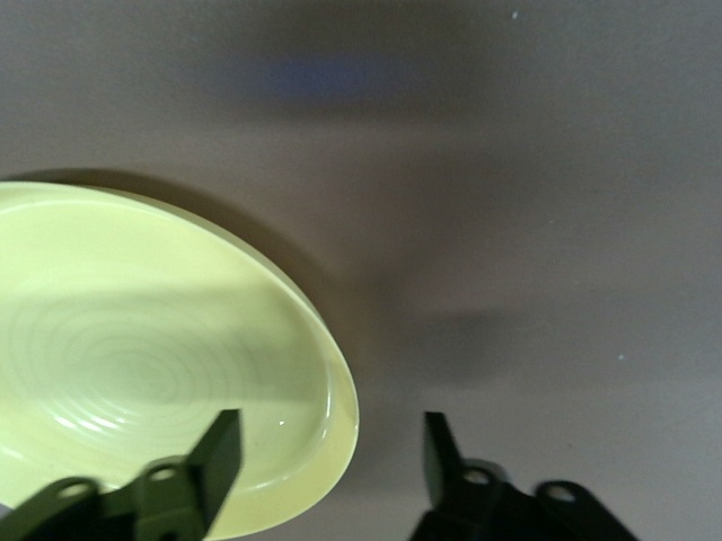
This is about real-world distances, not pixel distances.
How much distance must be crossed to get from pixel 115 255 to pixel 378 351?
0.101 m

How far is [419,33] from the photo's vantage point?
115 mm

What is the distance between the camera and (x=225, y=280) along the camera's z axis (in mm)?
152

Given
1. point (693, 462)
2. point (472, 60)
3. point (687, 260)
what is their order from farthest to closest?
point (693, 462), point (687, 260), point (472, 60)

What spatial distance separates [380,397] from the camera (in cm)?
18.5

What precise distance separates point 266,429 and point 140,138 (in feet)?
0.420

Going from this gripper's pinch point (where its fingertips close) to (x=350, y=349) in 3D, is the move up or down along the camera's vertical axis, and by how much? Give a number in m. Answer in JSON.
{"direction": "up", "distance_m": 0.029}

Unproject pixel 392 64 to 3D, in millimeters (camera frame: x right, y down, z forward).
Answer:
(8, -57, 119)

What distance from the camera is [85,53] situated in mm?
118

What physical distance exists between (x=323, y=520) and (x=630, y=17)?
0.826 feet

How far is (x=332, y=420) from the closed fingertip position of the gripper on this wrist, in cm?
2.1

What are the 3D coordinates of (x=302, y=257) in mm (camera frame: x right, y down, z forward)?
(-21, -5, 150)

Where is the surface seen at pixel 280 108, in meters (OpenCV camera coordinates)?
(-0.024, -0.047, 0.125)

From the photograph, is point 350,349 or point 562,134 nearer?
point 562,134

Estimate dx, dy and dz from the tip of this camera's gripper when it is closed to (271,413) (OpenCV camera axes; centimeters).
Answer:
(-2.9, 0.1, 2.3)

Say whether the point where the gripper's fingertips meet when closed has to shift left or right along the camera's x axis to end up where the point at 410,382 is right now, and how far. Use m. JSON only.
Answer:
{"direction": "right", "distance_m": 0.030}

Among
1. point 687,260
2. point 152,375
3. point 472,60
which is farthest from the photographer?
point 152,375

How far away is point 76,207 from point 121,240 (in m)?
0.016

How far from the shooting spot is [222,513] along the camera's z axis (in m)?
0.213

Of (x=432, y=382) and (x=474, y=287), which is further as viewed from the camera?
(x=432, y=382)

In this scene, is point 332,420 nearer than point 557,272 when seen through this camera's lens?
No

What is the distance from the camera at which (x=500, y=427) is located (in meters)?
0.193

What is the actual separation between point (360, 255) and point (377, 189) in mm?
24

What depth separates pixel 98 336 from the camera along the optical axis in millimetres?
167

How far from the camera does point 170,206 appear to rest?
140 millimetres

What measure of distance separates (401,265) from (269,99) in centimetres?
6.7

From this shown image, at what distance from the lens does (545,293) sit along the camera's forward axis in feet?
0.512
